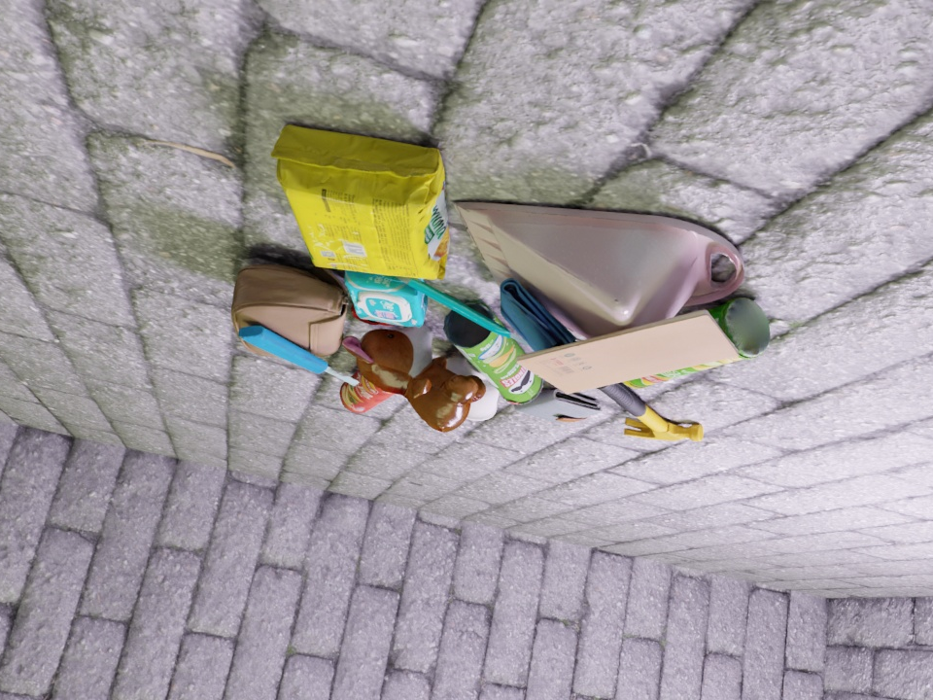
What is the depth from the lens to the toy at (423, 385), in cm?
127.0
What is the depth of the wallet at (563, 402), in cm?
152.2
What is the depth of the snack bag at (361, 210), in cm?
91.1
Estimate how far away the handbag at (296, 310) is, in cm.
118.5
